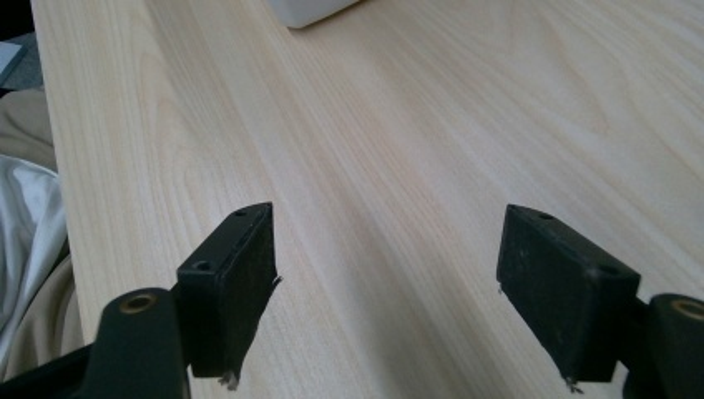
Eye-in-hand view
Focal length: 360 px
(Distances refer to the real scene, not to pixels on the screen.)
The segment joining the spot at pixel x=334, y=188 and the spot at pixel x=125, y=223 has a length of 10.8cm.
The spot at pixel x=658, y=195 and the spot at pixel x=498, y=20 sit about 10.5cm from each other.
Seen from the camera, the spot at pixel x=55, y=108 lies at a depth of 21.9cm.
